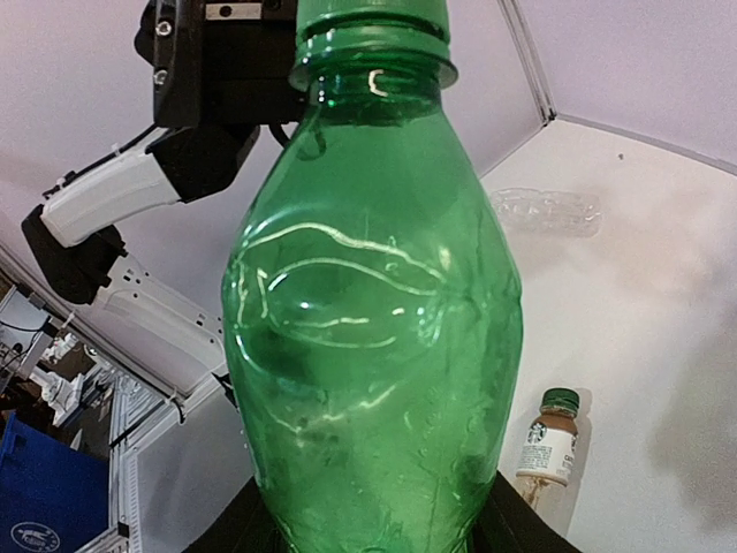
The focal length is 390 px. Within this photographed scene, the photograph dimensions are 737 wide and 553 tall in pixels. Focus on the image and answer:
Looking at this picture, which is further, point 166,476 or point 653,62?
point 166,476

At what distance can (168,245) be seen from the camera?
0.611 meters

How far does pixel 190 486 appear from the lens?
562 mm

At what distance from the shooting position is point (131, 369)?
0.654 meters

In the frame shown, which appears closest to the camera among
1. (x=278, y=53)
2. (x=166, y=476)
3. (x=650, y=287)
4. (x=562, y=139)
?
(x=278, y=53)

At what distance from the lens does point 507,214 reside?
0.622 metres

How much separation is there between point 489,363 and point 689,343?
440 mm

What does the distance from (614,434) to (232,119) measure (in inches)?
16.71

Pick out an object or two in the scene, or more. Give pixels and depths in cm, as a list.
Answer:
- labelled bottle (547,444): 31.6 cm
- ribbed bottle (544,211): 58.4 cm
- green bottle (374,311): 5.3 cm

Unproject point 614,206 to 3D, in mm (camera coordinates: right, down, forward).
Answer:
(370, -104, 512)

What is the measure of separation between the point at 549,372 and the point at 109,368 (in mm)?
1181

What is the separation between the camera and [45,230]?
0.998ft

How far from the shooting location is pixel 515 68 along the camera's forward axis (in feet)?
2.363

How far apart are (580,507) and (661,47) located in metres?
0.649

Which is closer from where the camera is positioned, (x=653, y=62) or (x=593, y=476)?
(x=593, y=476)

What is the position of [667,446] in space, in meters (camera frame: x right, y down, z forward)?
(0.294, 0.169, 0.285)

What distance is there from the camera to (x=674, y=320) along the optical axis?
360 millimetres

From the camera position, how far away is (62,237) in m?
0.315
